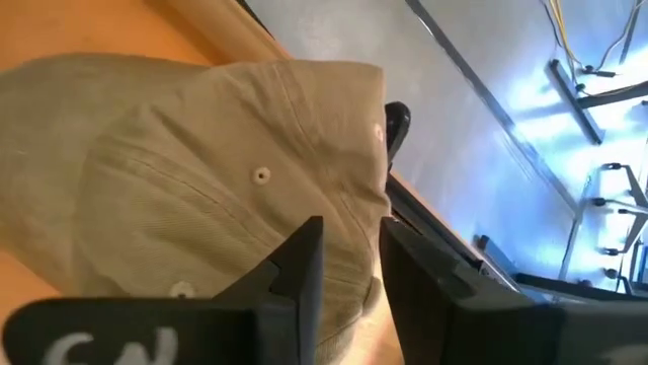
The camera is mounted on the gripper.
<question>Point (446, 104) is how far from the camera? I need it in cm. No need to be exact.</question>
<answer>164 centimetres</answer>
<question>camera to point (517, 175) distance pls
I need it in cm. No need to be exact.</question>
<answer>191 centimetres</answer>
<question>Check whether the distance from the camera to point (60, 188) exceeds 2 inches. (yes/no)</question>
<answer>yes</answer>
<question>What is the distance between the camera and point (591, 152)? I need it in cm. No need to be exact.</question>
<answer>236 centimetres</answer>
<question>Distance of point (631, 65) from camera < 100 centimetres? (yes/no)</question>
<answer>no</answer>
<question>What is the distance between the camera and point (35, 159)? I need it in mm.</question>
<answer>156 millimetres</answer>
